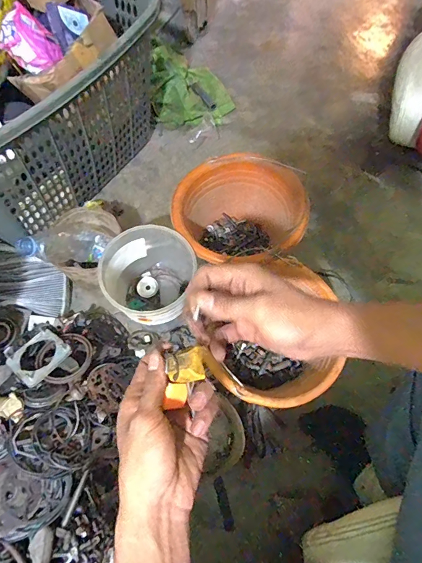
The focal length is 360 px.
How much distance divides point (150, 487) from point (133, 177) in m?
0.747

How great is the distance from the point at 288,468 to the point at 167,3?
4.453 feet

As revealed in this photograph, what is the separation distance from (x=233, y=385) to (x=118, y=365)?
0.237 metres

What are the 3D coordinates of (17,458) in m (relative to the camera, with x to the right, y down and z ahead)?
(-0.296, 0.271, 0.550)

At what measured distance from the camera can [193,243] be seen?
65.2 cm

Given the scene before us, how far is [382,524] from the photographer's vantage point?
1.499 feet

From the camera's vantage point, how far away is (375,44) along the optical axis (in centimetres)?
109.9

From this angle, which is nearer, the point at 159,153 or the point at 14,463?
the point at 14,463

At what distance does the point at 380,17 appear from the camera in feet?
3.712

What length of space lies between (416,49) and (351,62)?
36.8 centimetres

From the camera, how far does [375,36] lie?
3.658 feet

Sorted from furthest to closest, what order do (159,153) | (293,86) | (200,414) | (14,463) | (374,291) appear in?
(293,86)
(159,153)
(374,291)
(14,463)
(200,414)

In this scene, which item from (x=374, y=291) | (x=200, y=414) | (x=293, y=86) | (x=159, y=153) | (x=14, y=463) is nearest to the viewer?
(x=200, y=414)

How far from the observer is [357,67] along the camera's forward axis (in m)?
1.069

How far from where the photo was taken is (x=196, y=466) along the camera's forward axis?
0.312m

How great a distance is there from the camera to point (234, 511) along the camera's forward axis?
2.087ft

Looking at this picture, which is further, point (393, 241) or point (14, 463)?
point (393, 241)

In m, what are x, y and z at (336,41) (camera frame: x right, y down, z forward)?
(0.389, -0.742, 1.116)

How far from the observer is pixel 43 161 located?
0.630 meters

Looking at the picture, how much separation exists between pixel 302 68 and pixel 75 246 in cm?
84.8

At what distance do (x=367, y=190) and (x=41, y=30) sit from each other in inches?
29.59

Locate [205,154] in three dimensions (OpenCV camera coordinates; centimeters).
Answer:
(-1.3, -32.3, 91.7)

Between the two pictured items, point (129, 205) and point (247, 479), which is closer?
point (247, 479)
